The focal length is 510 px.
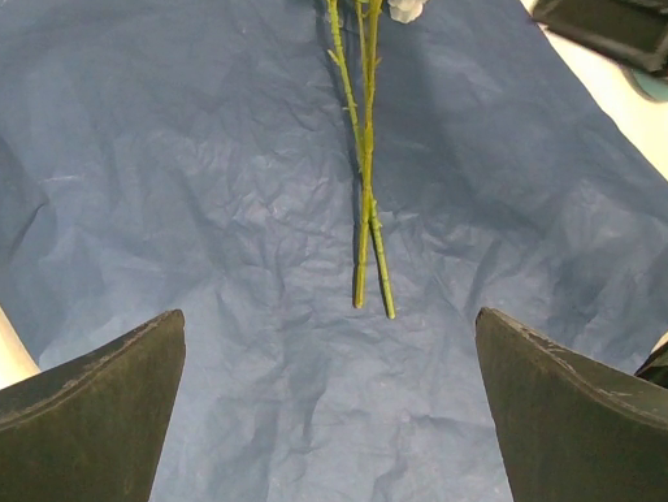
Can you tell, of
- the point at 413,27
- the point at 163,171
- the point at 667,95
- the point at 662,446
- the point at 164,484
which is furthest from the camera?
the point at 667,95

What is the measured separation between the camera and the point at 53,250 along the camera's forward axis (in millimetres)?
314

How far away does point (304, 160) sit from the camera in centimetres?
39.6

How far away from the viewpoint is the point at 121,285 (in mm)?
324

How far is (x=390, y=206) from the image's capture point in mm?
415

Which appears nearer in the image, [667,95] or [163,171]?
[163,171]

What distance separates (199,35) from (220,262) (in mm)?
176

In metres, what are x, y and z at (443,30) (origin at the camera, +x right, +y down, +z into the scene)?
(0.102, -0.205, 0.474)

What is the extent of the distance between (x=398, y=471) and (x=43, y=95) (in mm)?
359

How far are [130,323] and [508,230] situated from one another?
0.318 meters

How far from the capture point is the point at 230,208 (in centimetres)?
36.6

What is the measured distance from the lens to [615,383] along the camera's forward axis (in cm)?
9.0

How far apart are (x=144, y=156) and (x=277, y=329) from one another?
0.151 metres

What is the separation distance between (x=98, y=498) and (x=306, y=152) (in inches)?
12.94

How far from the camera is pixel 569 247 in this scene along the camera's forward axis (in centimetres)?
46.4

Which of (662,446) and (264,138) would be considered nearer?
(662,446)

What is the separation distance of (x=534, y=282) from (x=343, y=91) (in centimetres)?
23.4

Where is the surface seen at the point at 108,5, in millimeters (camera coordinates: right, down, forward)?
(-163, -177, 367)

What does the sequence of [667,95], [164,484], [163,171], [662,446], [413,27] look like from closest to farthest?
[662,446] < [164,484] < [163,171] < [413,27] < [667,95]

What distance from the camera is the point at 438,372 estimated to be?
400 millimetres

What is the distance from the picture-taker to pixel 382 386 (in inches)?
15.01

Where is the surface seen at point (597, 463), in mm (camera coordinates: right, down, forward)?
(43, 34, 81)

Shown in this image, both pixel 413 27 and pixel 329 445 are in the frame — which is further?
pixel 413 27
